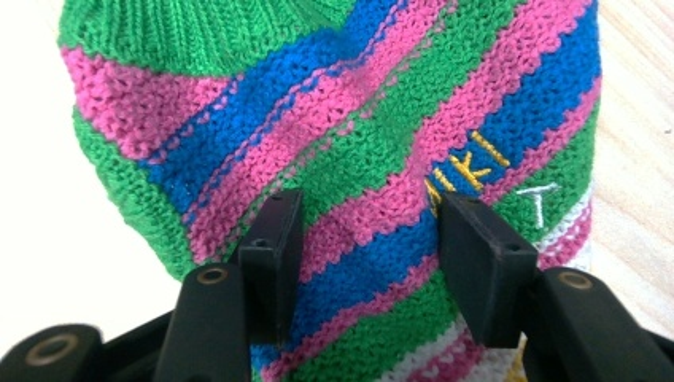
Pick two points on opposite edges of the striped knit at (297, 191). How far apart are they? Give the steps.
True size ≈ 12.1 cm
Opposite edges: (107, 191), (588, 191)
Size in pixels = 588 − 107 = 481 px
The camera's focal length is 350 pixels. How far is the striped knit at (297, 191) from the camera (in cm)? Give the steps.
Depth = focal length × true size ÷ size in pixels = 350 × 12.1 ÷ 481 = 8.8 cm
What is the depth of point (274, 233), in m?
0.071
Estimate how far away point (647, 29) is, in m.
0.114
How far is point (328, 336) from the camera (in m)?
0.086
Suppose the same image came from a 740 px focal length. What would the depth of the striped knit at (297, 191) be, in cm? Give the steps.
Depth = focal length × true size ÷ size in pixels = 740 × 12.1 ÷ 481 = 18.6 cm
